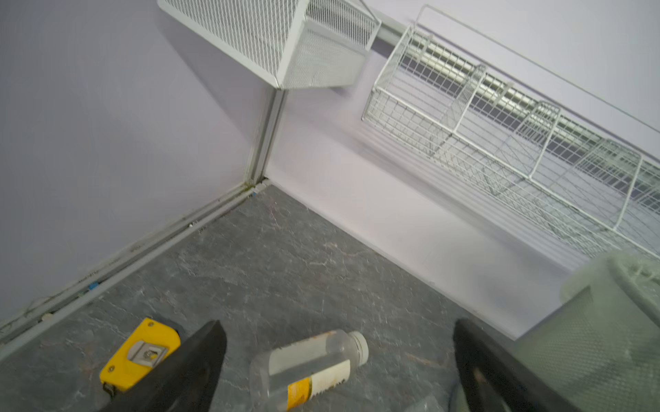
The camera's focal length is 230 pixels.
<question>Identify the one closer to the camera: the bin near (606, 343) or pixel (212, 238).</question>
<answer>The bin near (606, 343)</answer>
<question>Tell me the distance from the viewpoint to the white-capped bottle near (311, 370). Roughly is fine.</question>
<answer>27 cm</answer>
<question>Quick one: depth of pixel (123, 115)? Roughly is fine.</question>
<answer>27 cm</answer>
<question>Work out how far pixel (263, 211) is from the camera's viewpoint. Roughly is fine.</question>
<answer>51 cm</answer>
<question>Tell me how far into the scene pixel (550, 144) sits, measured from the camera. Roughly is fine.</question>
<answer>41 cm</answer>
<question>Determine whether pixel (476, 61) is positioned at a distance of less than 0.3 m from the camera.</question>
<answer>No</answer>
